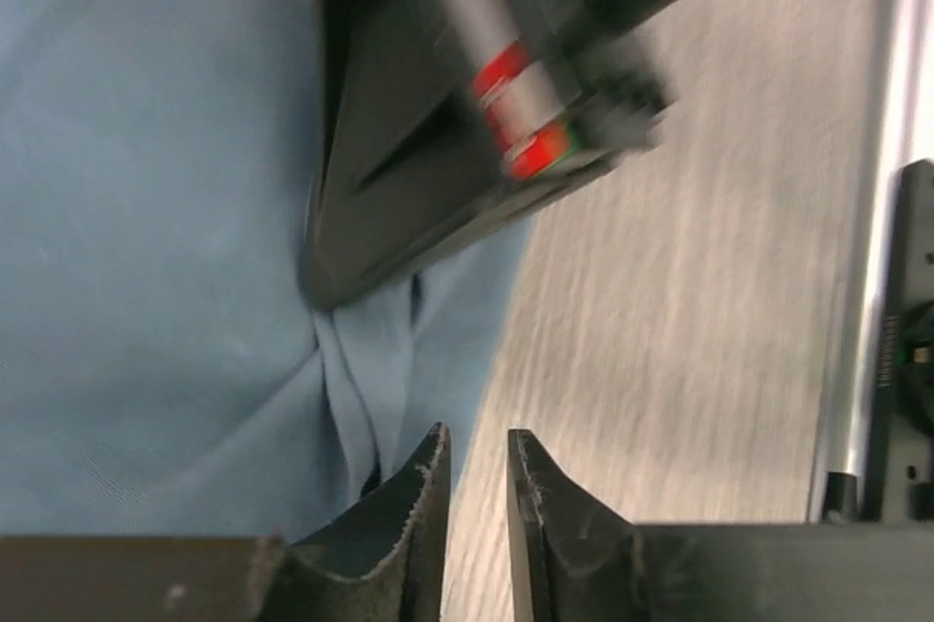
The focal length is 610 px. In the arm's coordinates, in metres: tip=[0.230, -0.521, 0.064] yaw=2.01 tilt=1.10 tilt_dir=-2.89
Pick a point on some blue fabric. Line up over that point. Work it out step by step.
Blue fabric: at (179, 398)
Where the gripper would land: (438, 446)
Error right in the image: about -0.072 m
Error up in the image: about 0.011 m
Image right, in the arm's axes = (cos(yaw), sin(yaw)) = (cos(2.01), sin(2.01)) = (-0.425, 0.905)
Image up, in the arm's axes = (-sin(yaw), cos(yaw)) = (-0.905, -0.425)
Move = error right * image right + error up * image up = -0.072 * (-0.425, 0.905) + 0.011 * (-0.905, -0.425) = (0.021, -0.070) m
Target = tip + move = (0.230, -0.521) + (0.021, -0.070) = (0.251, -0.591) m
Length of the move = sqrt(0.021^2 + (-0.070)^2) = 0.073 m
Lined up before moving (within 0.02 m)? 0.073 >= 0.02, so no
